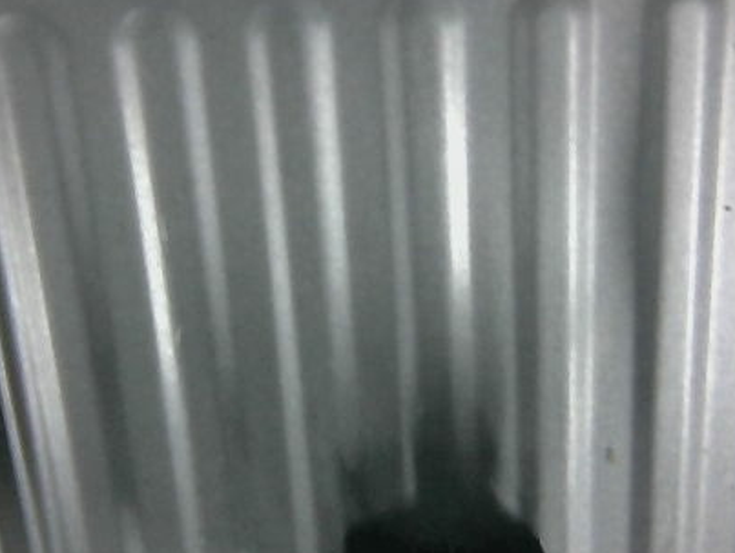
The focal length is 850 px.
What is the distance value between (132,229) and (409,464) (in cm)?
6.2

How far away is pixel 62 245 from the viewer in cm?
13.9

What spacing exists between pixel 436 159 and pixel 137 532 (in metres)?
0.085

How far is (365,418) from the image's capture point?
148mm

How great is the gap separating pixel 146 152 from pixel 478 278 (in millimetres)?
57

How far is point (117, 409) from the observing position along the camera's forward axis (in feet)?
0.482

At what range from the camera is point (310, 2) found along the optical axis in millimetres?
130

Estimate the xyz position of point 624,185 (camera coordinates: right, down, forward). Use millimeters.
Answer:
(42, -15, 137)

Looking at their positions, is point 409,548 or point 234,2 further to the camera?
point 409,548

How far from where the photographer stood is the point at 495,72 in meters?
0.132

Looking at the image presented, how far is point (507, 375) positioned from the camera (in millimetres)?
145

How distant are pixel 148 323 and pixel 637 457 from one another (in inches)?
3.47

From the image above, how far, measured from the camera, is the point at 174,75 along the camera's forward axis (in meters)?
0.132

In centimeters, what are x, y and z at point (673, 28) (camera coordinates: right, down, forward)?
(4.7, -3.8, 13.1)

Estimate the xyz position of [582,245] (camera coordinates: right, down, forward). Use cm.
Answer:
(3.6, -0.5, 14.0)

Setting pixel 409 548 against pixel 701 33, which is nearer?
pixel 701 33

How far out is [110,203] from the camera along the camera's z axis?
13.7 centimetres

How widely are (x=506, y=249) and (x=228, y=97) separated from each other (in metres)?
0.051

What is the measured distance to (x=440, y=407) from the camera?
5.79 inches
